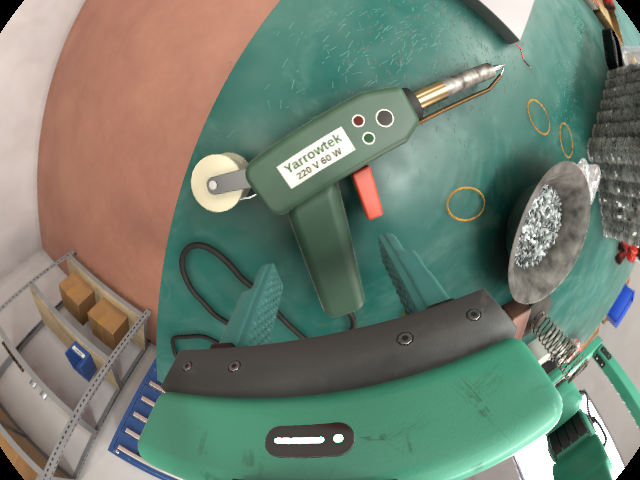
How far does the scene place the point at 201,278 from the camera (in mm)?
207

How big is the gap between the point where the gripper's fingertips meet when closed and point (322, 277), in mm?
17

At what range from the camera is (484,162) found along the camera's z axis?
158mm

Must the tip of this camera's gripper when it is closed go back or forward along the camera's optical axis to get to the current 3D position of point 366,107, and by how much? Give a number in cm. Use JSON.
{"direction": "back", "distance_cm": 3.6}

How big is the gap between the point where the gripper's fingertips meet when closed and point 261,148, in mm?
98

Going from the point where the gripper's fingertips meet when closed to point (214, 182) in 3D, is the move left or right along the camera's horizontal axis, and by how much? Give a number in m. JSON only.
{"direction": "left", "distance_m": 0.074}

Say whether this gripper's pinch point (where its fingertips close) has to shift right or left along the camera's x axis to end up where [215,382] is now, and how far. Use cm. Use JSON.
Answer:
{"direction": "left", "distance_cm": 3.7}

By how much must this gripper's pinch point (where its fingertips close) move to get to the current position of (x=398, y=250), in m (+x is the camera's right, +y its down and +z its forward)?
(0.037, -0.009, -0.033)

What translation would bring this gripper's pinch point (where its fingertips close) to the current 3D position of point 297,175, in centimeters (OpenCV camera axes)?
(-1.9, -5.3, -1.9)

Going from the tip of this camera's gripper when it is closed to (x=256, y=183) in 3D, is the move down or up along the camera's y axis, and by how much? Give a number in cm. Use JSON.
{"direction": "up", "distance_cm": 5.0}

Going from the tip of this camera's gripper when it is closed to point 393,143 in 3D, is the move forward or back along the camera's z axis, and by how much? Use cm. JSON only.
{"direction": "back", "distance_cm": 2.7}

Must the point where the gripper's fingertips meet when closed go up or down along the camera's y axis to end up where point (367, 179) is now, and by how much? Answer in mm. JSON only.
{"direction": "up", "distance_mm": 54}

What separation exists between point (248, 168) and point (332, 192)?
0.054 meters

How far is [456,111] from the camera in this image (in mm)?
143

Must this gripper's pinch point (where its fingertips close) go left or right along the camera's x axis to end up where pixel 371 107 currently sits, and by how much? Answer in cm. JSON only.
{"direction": "right", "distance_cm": 2.4}

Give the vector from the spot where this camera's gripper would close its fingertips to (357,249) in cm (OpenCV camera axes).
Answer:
(2.6, -0.7, 4.1)

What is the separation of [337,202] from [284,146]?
0.048m

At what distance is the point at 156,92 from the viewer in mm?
715

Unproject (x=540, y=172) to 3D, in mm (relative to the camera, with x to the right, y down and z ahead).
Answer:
(235, -72, 156)

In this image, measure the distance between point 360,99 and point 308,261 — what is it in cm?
11.1
